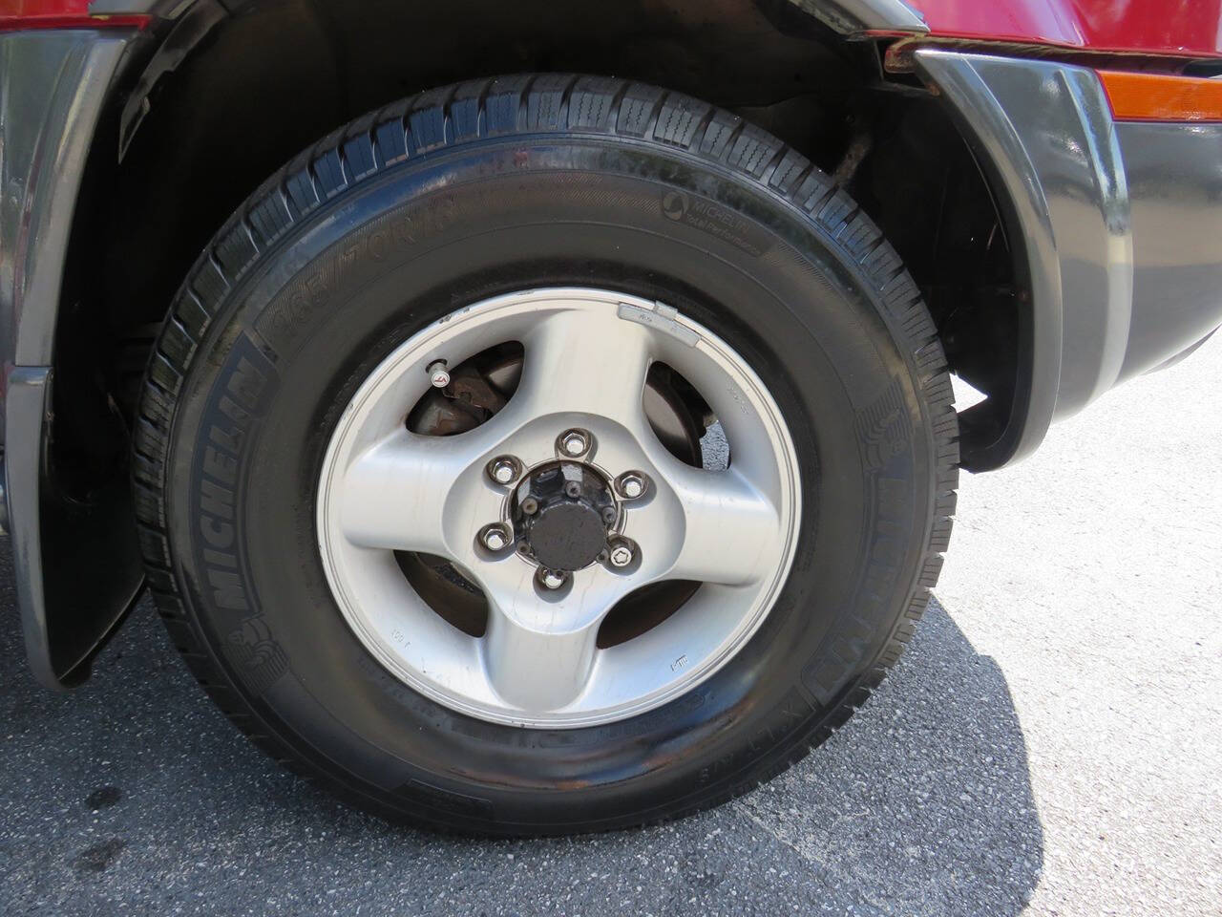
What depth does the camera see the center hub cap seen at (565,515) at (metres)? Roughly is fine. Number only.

1.12

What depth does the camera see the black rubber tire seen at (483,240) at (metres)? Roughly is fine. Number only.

1.03

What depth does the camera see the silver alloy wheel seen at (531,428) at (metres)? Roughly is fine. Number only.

1.12

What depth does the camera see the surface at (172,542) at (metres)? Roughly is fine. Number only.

1.08

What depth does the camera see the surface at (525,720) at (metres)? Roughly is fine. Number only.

1.18

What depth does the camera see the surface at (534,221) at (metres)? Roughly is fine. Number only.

1.03

